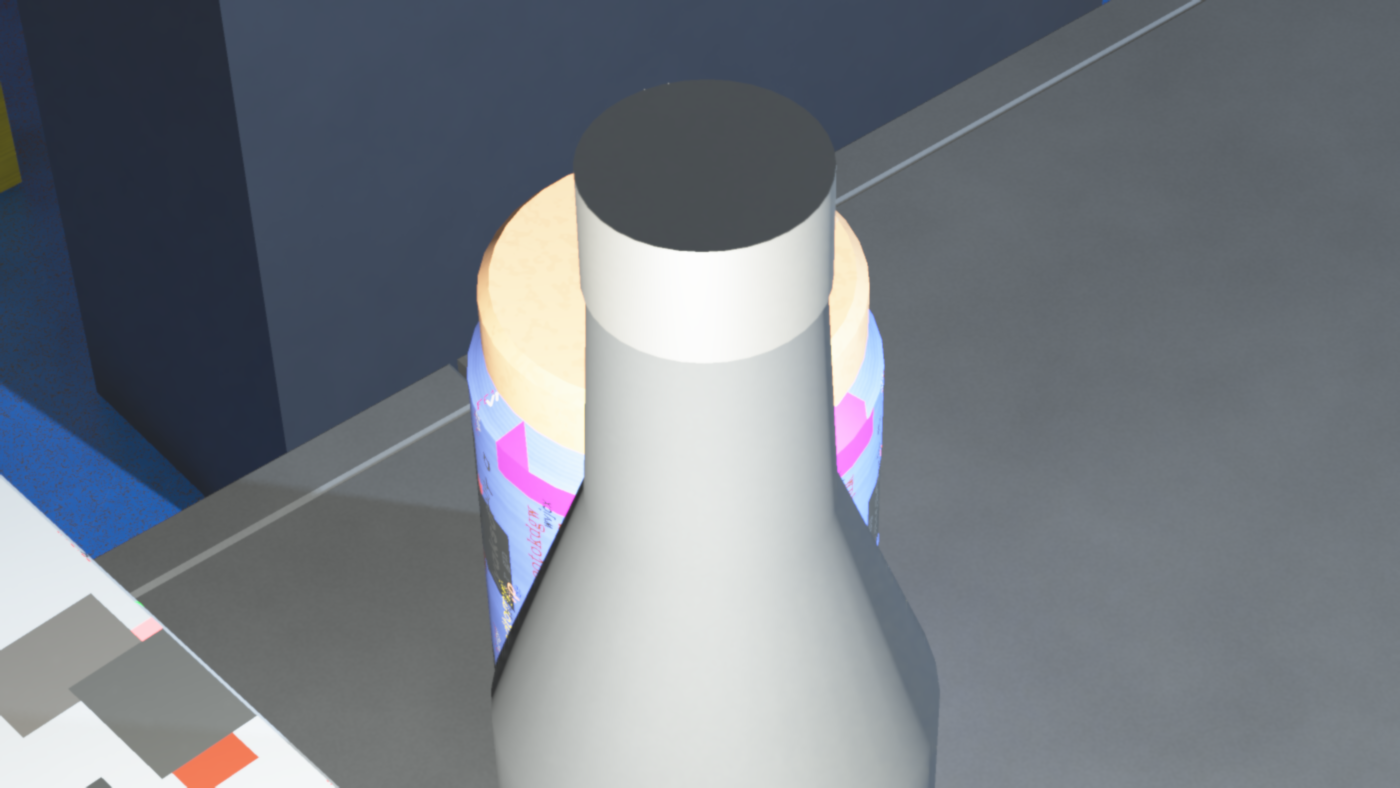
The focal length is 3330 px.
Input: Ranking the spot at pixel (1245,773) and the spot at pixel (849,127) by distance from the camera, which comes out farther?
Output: the spot at pixel (849,127)
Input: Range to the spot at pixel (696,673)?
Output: approx. 0.411 meters
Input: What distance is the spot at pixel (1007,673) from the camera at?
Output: approx. 0.626 meters
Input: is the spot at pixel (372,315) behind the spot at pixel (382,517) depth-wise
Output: yes
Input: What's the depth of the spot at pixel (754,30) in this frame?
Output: approx. 2.484 meters
